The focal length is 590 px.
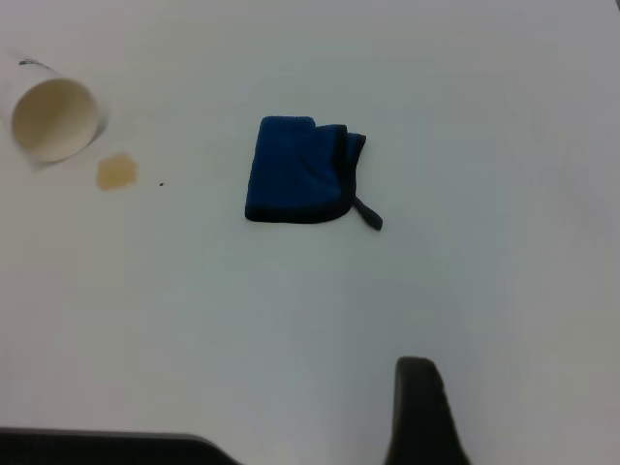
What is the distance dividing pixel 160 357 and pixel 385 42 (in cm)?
44.1

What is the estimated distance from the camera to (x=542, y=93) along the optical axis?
63.8 centimetres

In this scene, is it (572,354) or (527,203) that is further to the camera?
(527,203)

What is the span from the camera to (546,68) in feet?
2.159

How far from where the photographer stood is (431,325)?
497 millimetres

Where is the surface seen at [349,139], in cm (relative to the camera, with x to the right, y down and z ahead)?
(4.5, -10.0, 59.7)

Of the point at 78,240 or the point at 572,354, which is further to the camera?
the point at 78,240

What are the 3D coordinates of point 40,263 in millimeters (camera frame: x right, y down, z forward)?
(-242, 23, 545)

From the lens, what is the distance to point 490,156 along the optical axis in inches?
23.36

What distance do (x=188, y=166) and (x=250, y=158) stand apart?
0.063m

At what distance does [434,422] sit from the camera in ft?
0.327

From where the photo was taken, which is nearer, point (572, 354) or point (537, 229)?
point (572, 354)

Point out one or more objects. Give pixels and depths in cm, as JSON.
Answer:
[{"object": "stain", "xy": [116, 171], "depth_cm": 60.0}, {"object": "cup", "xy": [53, 117], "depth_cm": 60.7}, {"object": "rag", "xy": [299, 171], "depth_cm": 57.7}]

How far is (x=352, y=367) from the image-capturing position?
48.0 cm

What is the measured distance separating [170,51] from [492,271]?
1.451ft

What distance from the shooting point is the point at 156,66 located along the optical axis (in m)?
0.684

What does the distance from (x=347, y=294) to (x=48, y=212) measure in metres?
0.301

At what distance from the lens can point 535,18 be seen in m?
0.705
